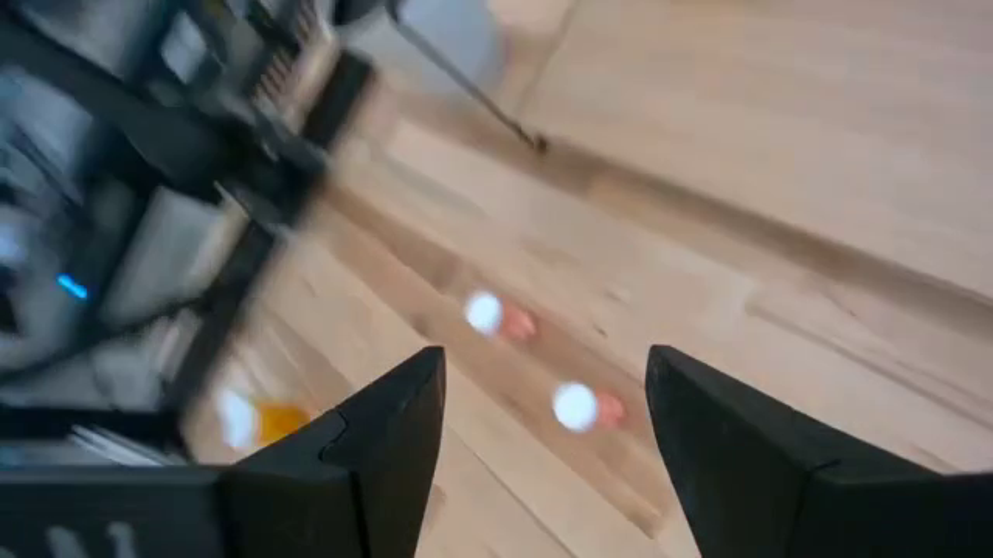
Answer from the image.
Relative to the camera, the white cap at (574, 402) sits at a depth of 30.4 cm.
To line the gripper up with the white cap at (574, 402), it needs to move 3.2 cm to the right.
